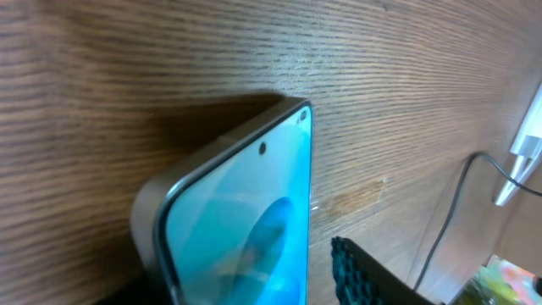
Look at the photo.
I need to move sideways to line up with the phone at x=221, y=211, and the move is 11mm to the left.
